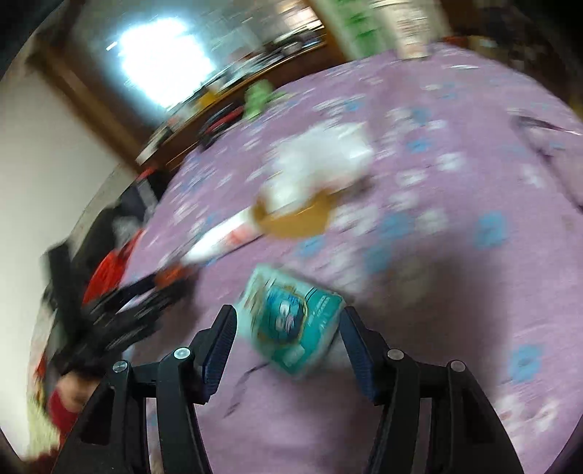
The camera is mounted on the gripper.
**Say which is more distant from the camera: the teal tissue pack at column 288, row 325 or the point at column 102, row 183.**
point at column 102, row 183

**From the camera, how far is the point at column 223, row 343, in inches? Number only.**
3.5

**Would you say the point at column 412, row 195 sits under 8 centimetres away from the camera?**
nope

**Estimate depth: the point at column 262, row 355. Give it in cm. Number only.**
14.8

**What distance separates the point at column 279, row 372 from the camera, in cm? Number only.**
13.6

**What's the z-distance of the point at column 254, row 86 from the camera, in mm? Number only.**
507

